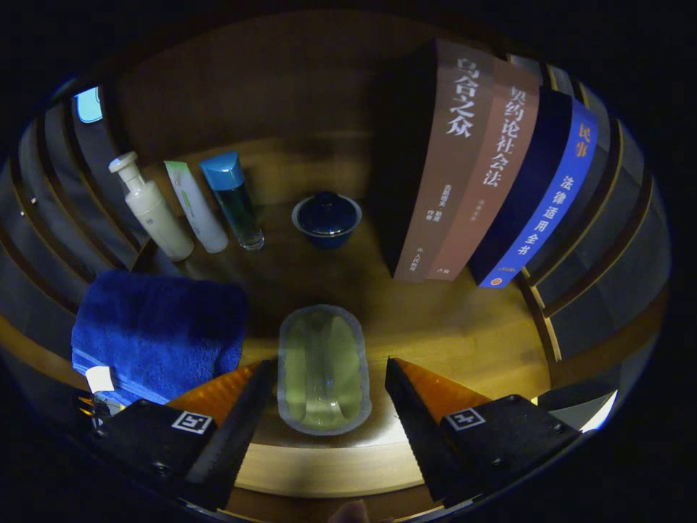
depth at the point at [391, 298]: 0.24m.
closest to lens, the white tube at [197, 207] or the pale green translucent plastic packet at [324, 370]: The pale green translucent plastic packet.
sensor-to-deep blue fluffy towel at [160, 334] distance: 0.14m.
estimated depth of the cream pump bottle at [153, 211]: 0.19m.
depth at the point at [523, 323]: 0.21m.
